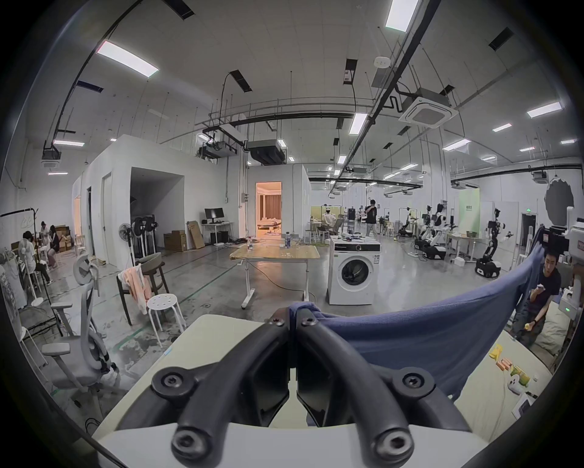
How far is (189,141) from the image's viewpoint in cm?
602.6

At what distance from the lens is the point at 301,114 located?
12.424 feet

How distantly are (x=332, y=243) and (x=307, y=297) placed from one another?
76.5 cm

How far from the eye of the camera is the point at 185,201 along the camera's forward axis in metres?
4.632

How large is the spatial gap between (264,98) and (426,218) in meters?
6.880

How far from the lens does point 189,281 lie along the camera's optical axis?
8.593ft

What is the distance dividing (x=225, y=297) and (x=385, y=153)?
31.830 feet

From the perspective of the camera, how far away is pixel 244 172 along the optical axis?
660.5cm

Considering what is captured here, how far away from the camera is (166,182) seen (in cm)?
451.8

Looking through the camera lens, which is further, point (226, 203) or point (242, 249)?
point (226, 203)

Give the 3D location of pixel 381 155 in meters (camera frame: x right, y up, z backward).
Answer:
(4.775, 4.250, -7.873)

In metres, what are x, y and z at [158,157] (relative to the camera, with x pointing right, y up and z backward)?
(-3.566, 2.041, -3.390)

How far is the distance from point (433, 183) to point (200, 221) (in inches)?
348.51

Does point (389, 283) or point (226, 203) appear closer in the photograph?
point (389, 283)

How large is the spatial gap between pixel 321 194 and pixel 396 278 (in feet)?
19.092

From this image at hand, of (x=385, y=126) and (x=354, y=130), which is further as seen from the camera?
(x=385, y=126)

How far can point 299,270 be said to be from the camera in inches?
137.40

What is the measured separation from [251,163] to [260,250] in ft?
20.125

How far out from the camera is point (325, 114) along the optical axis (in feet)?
12.111

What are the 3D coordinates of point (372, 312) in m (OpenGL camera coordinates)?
(0.989, -0.962, -1.851)

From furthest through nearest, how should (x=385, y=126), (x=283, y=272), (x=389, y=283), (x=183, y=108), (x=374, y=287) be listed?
(x=385, y=126)
(x=183, y=108)
(x=283, y=272)
(x=389, y=283)
(x=374, y=287)

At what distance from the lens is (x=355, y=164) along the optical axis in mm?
8210

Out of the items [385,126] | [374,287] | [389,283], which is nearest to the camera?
[374,287]
